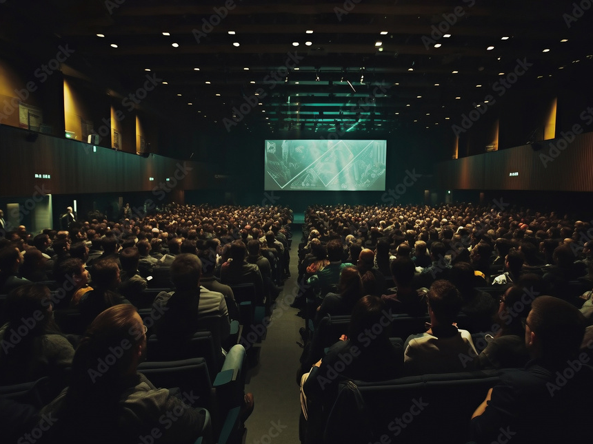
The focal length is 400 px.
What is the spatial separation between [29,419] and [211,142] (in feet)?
103

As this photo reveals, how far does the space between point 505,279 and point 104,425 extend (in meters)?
4.22

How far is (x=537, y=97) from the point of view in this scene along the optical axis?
17277mm

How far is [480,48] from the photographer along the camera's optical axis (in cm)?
1234

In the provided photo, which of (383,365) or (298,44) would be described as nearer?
(383,365)

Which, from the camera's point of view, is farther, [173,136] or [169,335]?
[173,136]

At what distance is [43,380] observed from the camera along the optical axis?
175cm

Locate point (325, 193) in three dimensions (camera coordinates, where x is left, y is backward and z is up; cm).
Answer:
(-235, -3228, 231)

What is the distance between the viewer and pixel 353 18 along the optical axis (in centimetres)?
1085

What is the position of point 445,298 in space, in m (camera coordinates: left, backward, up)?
(-0.82, -2.21, -0.42)

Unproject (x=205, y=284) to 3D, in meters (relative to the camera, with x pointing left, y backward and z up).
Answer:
(0.85, -3.82, -0.59)

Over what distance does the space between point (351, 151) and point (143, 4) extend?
18242 mm

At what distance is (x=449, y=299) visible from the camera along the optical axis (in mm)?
2204

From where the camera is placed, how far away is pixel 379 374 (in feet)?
6.51

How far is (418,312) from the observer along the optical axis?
10.0 feet

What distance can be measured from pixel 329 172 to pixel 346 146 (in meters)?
2.00

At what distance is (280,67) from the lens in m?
14.5

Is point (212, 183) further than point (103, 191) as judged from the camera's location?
Yes

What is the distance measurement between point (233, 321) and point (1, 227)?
29.4ft

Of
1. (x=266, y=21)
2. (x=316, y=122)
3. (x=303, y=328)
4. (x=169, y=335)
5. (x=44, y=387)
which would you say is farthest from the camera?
(x=316, y=122)

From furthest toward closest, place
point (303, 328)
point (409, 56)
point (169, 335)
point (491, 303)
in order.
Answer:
point (409, 56), point (303, 328), point (491, 303), point (169, 335)

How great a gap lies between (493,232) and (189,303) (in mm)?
8135

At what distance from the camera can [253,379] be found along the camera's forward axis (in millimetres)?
3995
